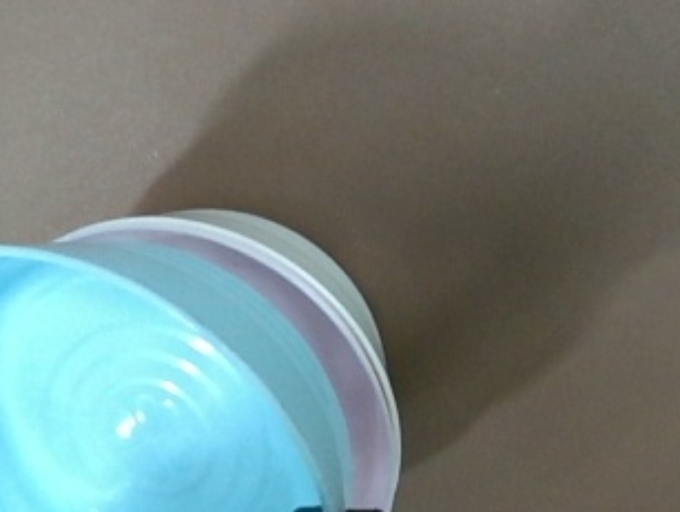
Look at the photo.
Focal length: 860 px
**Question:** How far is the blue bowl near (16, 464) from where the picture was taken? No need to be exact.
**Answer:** 21 centimetres

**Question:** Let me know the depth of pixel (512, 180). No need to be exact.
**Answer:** 23 centimetres

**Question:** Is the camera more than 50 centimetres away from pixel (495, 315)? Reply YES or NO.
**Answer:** NO

